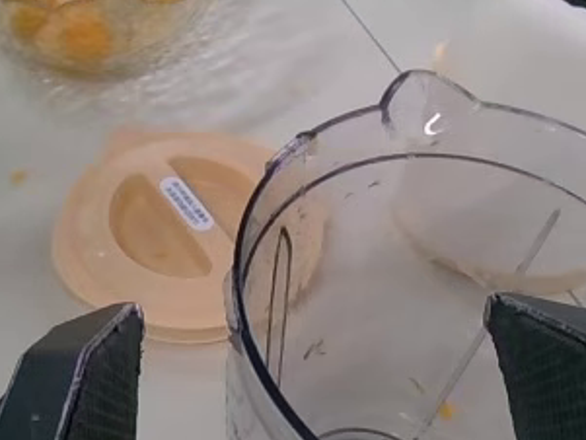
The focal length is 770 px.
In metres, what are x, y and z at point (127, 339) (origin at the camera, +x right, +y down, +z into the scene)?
(-0.020, 0.015, 0.091)

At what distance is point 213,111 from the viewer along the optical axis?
0.434 metres

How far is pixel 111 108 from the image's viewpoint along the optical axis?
423 mm

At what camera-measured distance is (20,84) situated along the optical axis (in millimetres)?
429

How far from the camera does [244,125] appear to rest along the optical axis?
43.1cm

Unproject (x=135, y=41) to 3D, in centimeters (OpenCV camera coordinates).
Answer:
(-8.5, -9.6, 41.8)

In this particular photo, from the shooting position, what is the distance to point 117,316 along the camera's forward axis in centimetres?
9.0

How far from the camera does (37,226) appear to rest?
14.05 inches

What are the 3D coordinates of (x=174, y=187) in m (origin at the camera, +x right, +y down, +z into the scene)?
(-0.056, -0.015, 0.361)

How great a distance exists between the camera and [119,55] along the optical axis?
420 mm

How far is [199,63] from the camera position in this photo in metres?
0.461

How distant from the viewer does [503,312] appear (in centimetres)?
10.1

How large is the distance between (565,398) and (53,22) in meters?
0.365

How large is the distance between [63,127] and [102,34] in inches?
2.10
